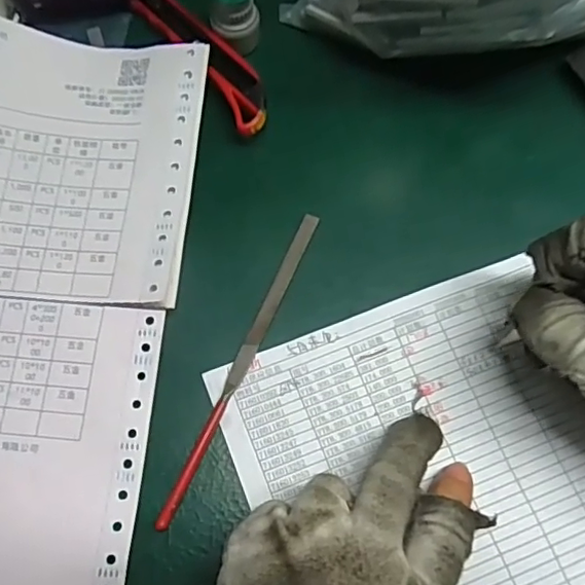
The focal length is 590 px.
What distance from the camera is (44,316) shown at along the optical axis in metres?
0.266

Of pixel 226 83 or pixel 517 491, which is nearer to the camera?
pixel 517 491

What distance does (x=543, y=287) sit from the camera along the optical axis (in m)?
0.230

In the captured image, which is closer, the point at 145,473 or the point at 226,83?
the point at 145,473

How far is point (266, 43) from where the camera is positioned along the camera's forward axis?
1.086ft

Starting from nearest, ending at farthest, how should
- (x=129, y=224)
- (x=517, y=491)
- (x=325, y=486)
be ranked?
(x=325, y=486) → (x=517, y=491) → (x=129, y=224)

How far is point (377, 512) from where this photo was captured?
205mm

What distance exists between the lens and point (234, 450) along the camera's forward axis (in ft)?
0.812

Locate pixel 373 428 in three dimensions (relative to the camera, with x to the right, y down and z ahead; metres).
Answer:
(0.035, 0.059, 0.253)

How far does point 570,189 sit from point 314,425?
0.568 ft

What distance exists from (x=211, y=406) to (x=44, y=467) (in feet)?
0.240

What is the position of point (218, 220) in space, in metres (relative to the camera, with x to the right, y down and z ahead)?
(-0.036, -0.034, 0.288)

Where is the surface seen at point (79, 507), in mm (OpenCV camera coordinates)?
(-87, 88, 235)

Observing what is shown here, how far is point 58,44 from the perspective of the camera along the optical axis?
0.316 meters

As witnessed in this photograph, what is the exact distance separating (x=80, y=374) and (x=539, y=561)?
0.679 ft

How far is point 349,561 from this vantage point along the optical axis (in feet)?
0.644

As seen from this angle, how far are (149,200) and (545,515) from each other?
0.222 metres

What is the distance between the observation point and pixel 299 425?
0.253 metres

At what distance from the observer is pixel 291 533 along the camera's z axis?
20.4 cm

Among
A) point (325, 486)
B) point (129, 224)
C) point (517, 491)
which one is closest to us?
point (325, 486)

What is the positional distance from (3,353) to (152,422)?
0.244ft

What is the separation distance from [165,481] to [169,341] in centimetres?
6.1
